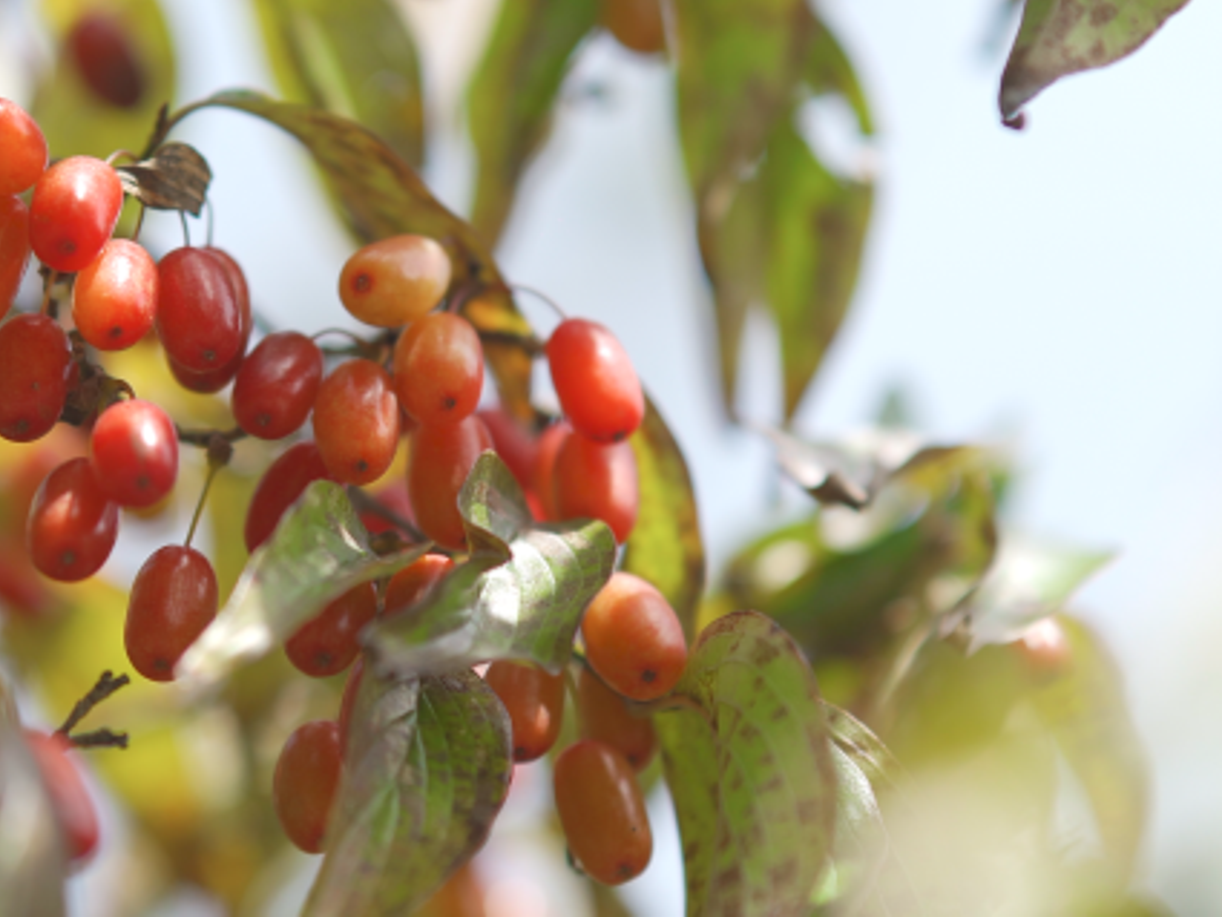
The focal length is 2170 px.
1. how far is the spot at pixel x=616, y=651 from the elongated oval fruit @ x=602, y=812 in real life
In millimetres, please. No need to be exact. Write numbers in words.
Eighteen millimetres.
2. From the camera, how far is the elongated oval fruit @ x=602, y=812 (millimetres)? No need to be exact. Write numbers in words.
Two hundred twenty-six millimetres.
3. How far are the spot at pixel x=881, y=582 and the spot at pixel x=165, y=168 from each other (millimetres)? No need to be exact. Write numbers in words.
One hundred twenty-seven millimetres.
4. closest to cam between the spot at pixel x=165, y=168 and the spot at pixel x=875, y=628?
The spot at pixel x=165, y=168.
